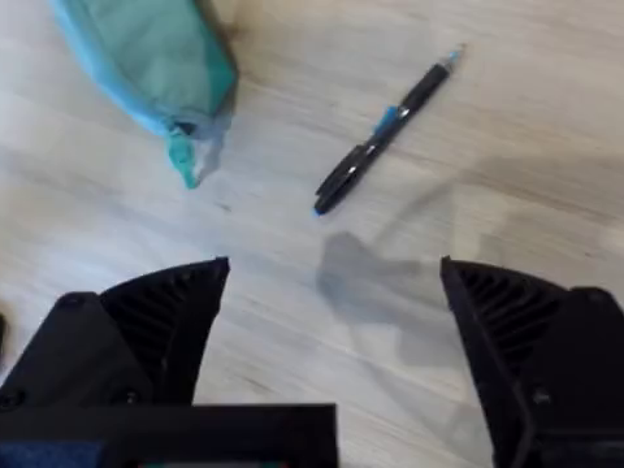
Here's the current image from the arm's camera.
What distance separates the pen seen at (380, 137) from the camera, in mm? The range from the camera to the pen seen at (380, 137) is 317 mm.
What depth would a depth sensor at the camera report for point (215, 369), in mm? The depth of point (215, 369) is 381 mm.
Need depth of point (363, 345) from the camera. I need it in mm. The camera is separated from point (363, 345) by 343 mm.
I want to know how far point (423, 173) is from the camera. I need it in mm. Looking through the camera, point (423, 173) is about 317 mm away.
Need depth of point (501, 65) from the camera. I need it in mm. Looking through the camera, point (501, 65) is about 296 mm away.
